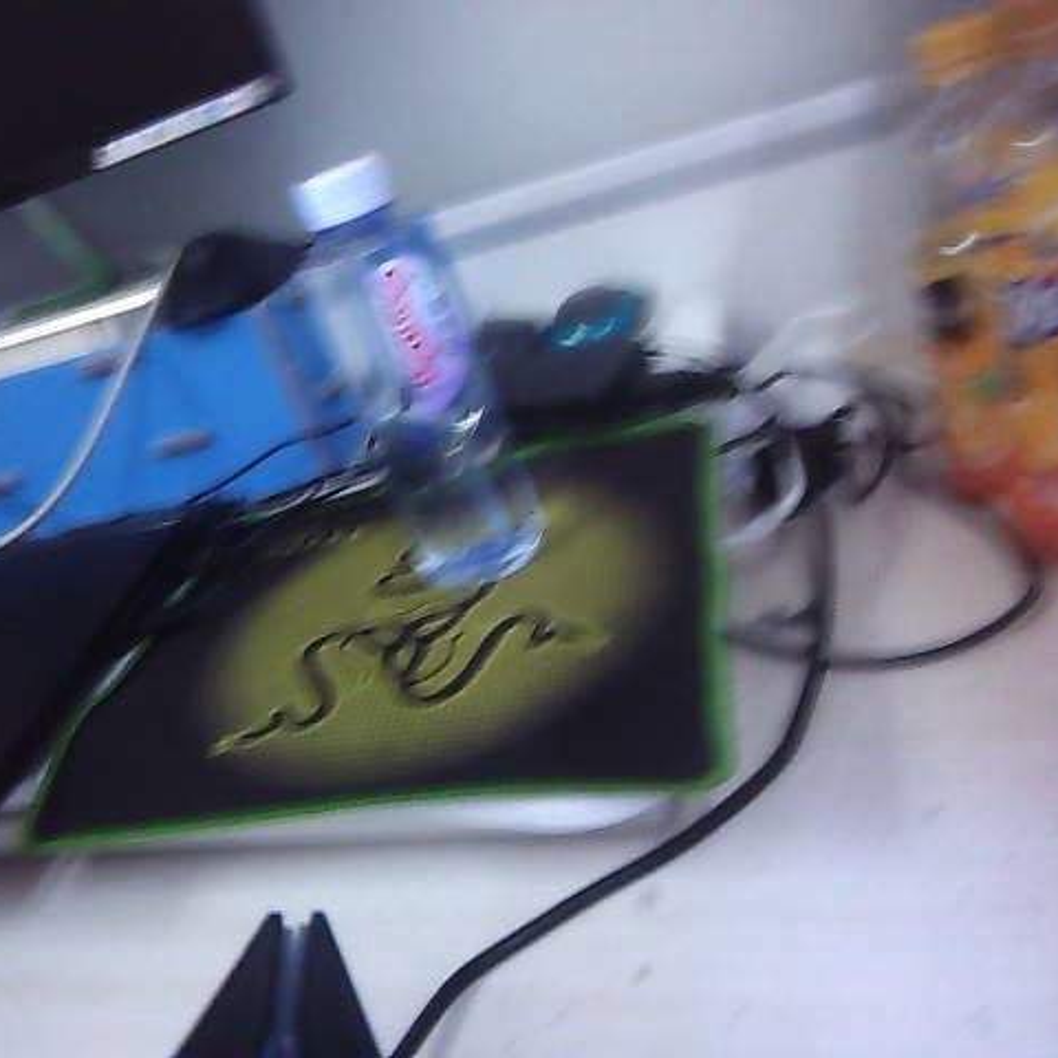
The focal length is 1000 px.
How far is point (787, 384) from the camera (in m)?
0.573
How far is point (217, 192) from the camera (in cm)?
76.7
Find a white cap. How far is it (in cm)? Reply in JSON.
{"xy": [353, 188], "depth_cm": 38.1}
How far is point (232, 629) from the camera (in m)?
0.489
